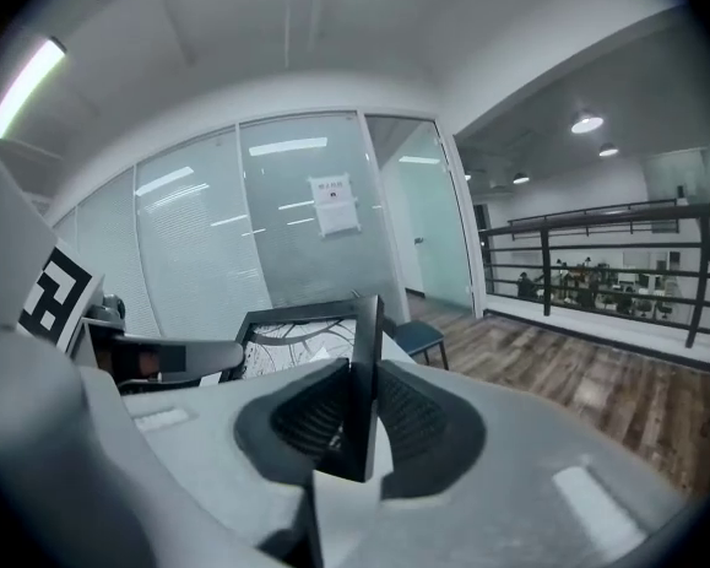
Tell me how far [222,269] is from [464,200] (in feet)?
7.930

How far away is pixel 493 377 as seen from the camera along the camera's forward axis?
3.595 ft

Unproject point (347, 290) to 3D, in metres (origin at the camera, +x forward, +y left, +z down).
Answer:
(1.577, 0.062, 0.053)

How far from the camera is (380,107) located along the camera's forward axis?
138.8cm

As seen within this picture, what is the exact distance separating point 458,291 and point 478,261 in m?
0.481

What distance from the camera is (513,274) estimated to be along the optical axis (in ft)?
6.391

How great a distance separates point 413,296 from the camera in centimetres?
330.2

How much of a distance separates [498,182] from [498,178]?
107 millimetres

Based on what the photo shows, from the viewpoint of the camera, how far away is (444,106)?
1.509 m

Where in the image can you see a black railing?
(600, 255)

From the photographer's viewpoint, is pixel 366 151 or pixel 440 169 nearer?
pixel 366 151

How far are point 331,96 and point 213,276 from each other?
6.388 ft

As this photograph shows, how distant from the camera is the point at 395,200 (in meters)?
2.625

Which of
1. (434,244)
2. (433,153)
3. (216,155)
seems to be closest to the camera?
(216,155)

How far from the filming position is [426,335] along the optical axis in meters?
1.228

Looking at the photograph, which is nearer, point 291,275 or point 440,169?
point 291,275

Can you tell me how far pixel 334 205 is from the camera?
1.447 meters

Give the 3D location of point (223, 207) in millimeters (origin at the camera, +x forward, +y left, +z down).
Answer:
(1227, 1045, -586)
